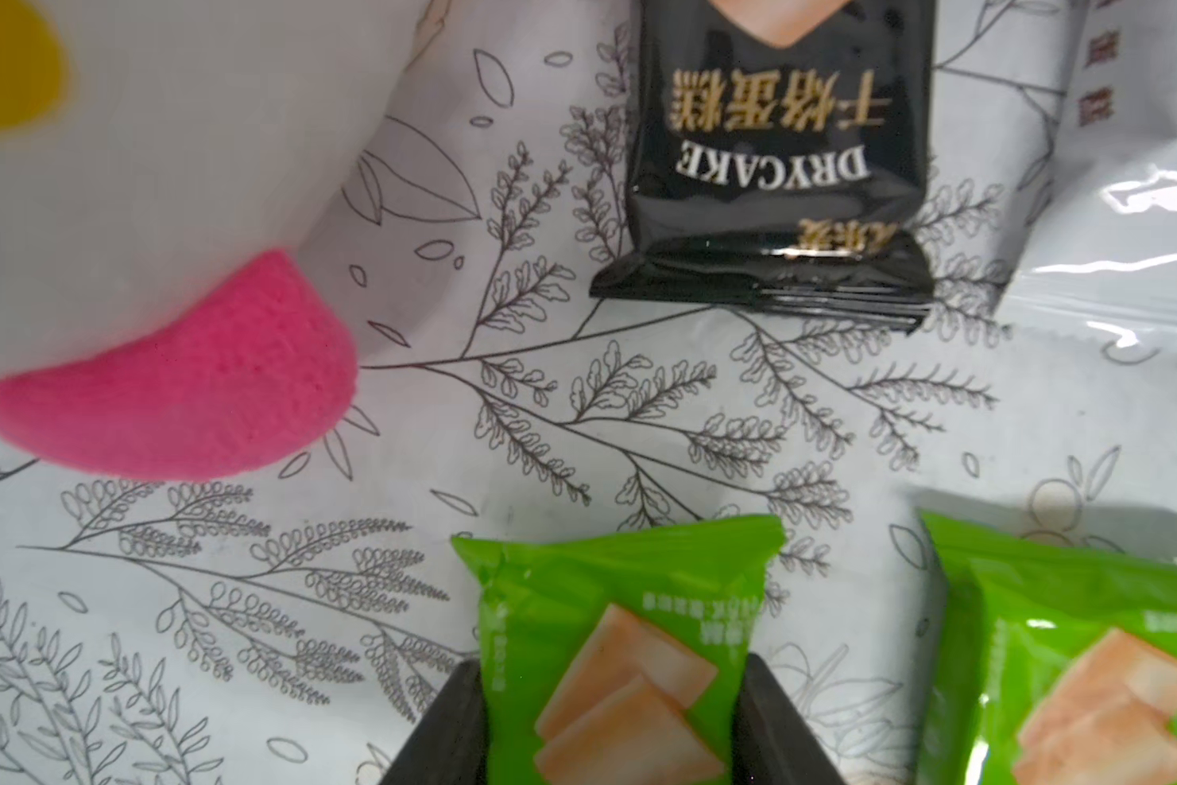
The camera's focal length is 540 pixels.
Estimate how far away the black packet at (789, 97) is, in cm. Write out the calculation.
Physical size ~ 4.3 cm
Edges: (635, 81), (928, 113)
Apparent size = sqrt((928 - 635)**2 + (113 - 81)**2) = 295 px
Distance from the camera = focal length * physical size / apparent size = 540 * 4.3 / 295 = 7.9 cm
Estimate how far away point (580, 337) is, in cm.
9.2
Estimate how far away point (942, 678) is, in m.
0.094
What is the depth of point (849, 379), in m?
0.092
